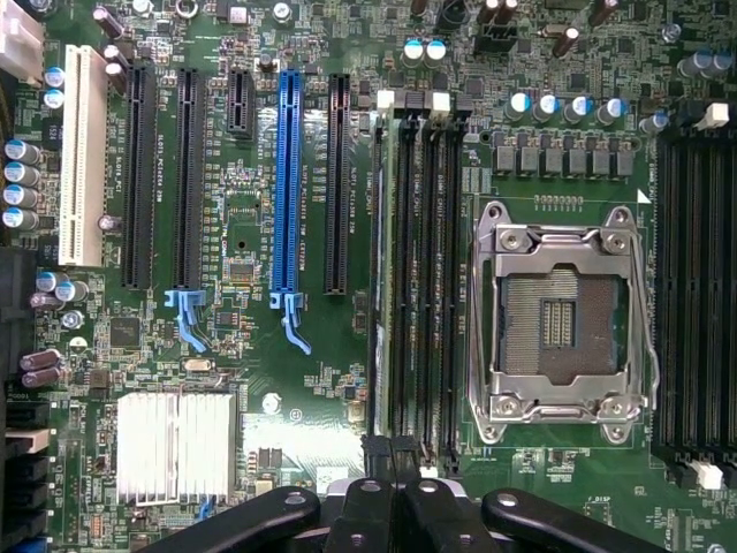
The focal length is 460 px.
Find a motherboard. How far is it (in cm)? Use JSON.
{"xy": [305, 229], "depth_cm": 19.5}
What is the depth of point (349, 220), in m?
0.20
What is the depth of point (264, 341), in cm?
19.4
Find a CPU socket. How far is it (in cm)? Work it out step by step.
Pixel: (561, 345)
Edge pixels: (562, 421), (564, 227)
Apparent size = √((564 − 562)² + (421 − 227)²) = 194 px
Physical size ≈ 8.4 cm
Distance from the camera = focal length × physical size / apparent size = 460 × 8.4 / 194 = 19.9 cm
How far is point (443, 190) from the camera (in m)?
0.20
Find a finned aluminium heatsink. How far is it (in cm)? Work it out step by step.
Pixel: (175, 438)
Edge pixels: (118, 448), (234, 450)
Apparent size = √((234 − 118)² + (450 − 448)²) = 116 px
Physical size ≈ 4.6 cm
Distance from the camera = focal length × physical size / apparent size = 460 × 4.6 / 116 = 18.2 cm
